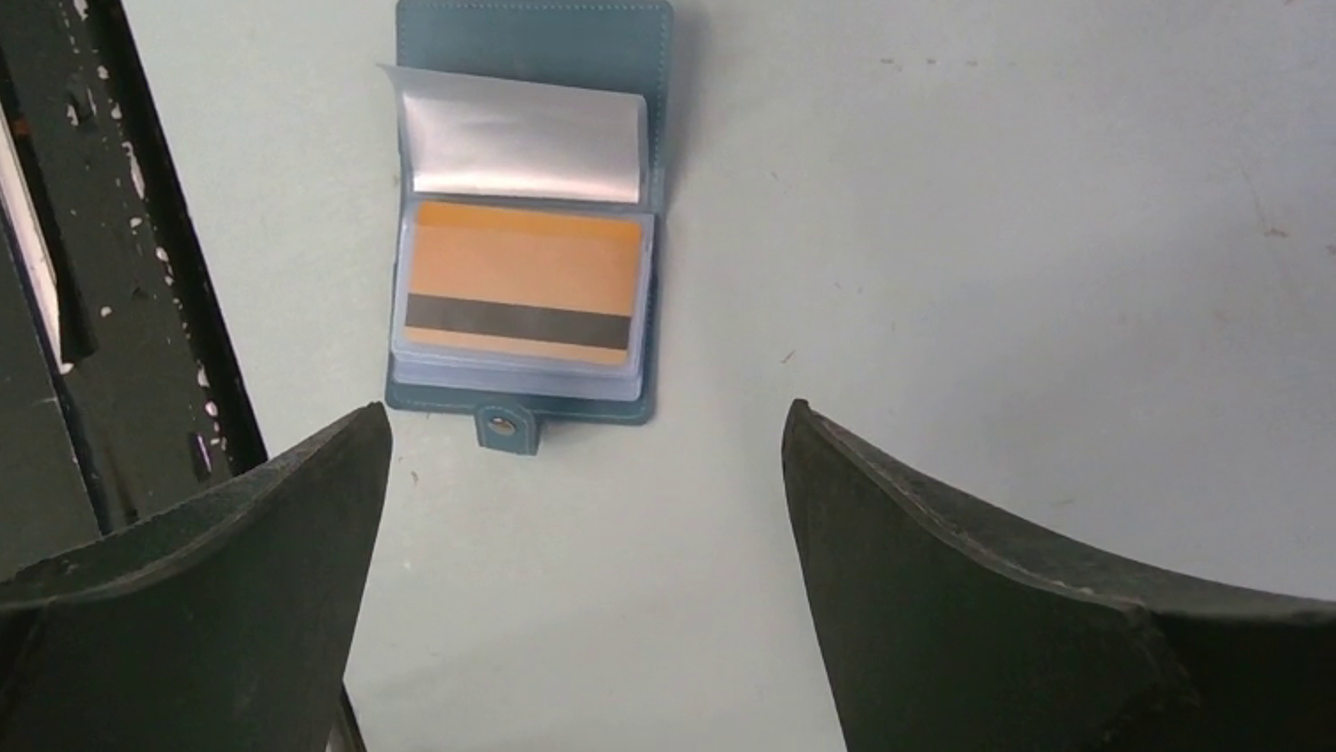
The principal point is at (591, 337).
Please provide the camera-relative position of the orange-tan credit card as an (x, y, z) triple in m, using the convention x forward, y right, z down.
[0.290, -0.025, -0.023]
